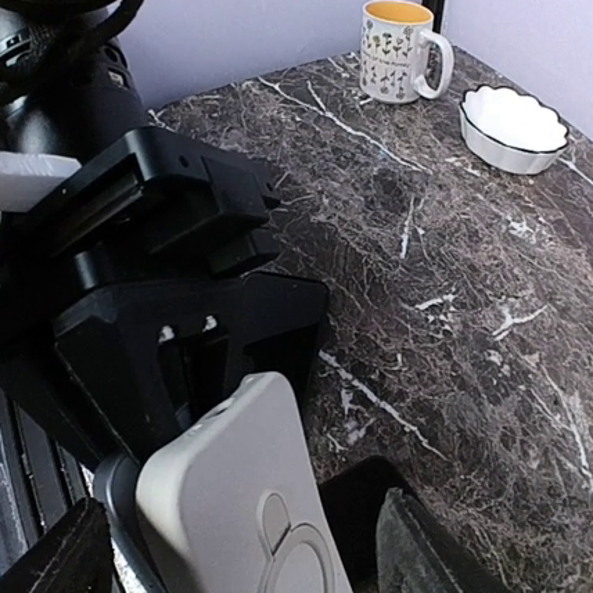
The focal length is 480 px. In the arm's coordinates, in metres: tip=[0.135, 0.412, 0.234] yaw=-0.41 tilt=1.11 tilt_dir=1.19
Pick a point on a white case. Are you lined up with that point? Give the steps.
White case: at (236, 531)
Where the gripper would land if lowered vertically: (249, 534)
Error right in the image ≈ -0.004 m
Error up in the image ≈ 0.001 m
Image right, in the arm's axes = (cos(yaw), sin(yaw)) = (cos(-0.41), sin(-0.41)) = (0.917, -0.399)
Image up, in the arm's axes = (-sin(yaw), cos(yaw)) = (0.399, 0.917)
Move = error right × image right + error up × image up = -0.004 × (0.917, -0.399) + 0.001 × (0.399, 0.917) = (-0.003, 0.003) m
New position = tip + move = (0.135, 0.412) + (-0.003, 0.003) = (0.132, 0.415) m
Length of the move = √((-0.003)² + 0.003²) = 0.004 m
Lined up (within 0.02 m)? 0.004 < 0.02, so yes
